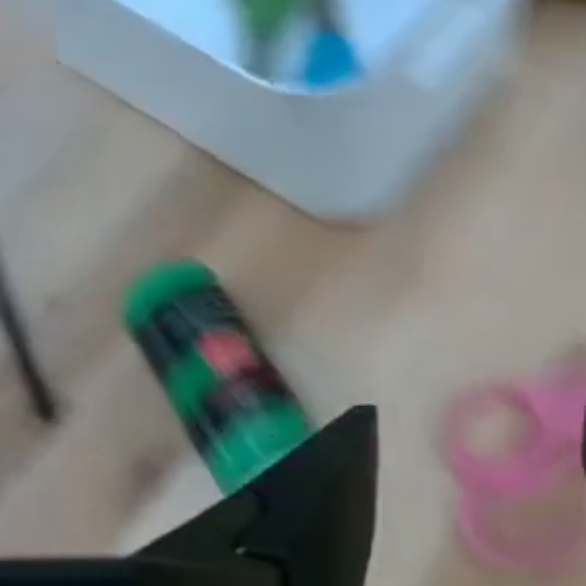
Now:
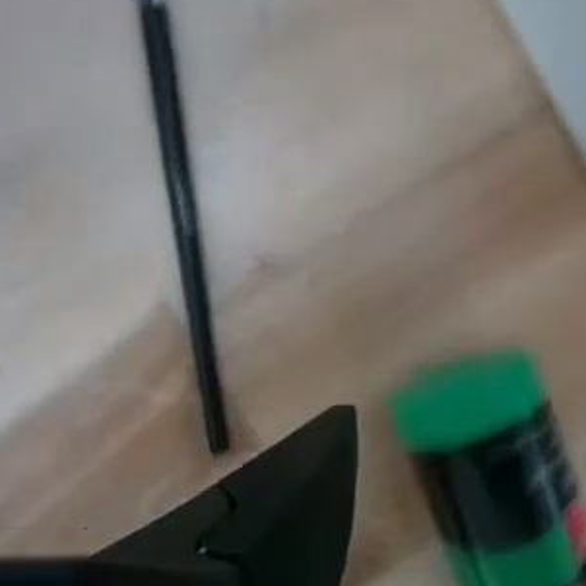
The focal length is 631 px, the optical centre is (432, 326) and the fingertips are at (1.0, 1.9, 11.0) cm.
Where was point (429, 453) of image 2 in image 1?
[139, 328]
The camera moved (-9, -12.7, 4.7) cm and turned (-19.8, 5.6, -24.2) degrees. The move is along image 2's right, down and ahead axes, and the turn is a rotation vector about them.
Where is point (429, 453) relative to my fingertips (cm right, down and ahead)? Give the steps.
In image 1: (139, 328)
Lens distortion: small
Corrected for the turn = (139, 328) rotated by (19.8, -5.6, 24.2) degrees = (106, -58)
Parallax in y = -58 - 453 = -511 px
Pixels from centre = -58 - 326 = -384 px
Depth = (focal length × move down - pixels from centre × move ahead) / parallax = (631 × (-12.7) - (-384) × 4.7) / (-511) = (-8013.7 - (-1804.8)) / (-511) = -6208.9 / (-511) = 12.2 cm
Right of the camera = (x - centre x) × depth / focal length = (429 - 432) × 12.2 / 631 = -0.1 cm
Down from the camera = (y - centre y) × depth / focal length = (453 - 326) × 12.2 / 631 = 2.5 cm
From the fingertips = (right, down, depth) - fingertips = (-0.1, 2.5, 12.2) - (1.0, 1.9, 11.0) = (-1.1, 0.6, 1.2) cm
Would closing now pinch that exact spot? maybe
